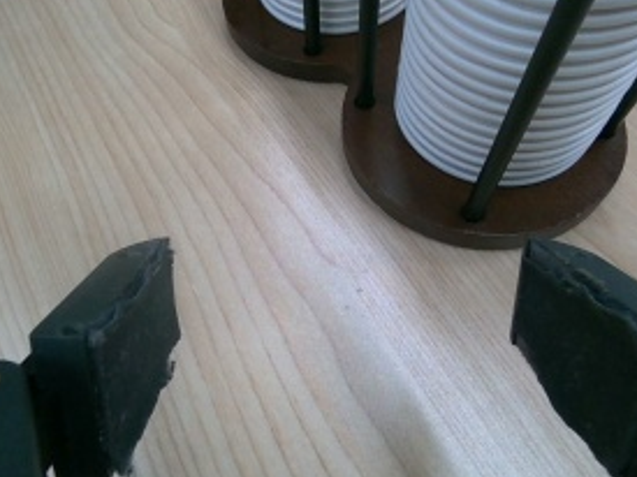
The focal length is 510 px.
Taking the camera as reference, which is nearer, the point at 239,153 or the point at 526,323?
the point at 526,323

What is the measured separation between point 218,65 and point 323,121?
6.1 centimetres

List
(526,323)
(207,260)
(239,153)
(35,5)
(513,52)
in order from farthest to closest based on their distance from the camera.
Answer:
(35,5) → (239,153) → (207,260) → (513,52) → (526,323)

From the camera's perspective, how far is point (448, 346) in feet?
0.548

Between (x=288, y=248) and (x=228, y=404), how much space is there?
0.059 m

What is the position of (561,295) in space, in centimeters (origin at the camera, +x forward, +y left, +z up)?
(8.4, -4.0, -0.9)

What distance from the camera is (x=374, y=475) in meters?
0.149

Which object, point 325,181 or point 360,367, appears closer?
point 360,367

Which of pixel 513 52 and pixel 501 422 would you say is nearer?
pixel 513 52

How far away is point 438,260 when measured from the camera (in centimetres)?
18.2

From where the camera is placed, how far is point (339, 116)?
0.711ft

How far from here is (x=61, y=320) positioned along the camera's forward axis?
6.7 cm

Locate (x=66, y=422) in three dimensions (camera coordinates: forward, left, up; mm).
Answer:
(65, 33, -24)

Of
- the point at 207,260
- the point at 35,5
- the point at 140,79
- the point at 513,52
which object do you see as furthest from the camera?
the point at 35,5

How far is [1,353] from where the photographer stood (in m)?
0.172

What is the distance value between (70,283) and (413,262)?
12.6 centimetres

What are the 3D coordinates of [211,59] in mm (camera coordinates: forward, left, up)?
(238, 51, 85)

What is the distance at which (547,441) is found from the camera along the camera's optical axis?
0.152 m

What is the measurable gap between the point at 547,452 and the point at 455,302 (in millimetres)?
53

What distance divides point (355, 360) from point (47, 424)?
4.44 inches

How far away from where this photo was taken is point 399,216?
7.31 inches

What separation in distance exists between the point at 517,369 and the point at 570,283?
9.0 centimetres

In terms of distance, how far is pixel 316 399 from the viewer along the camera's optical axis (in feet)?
0.525
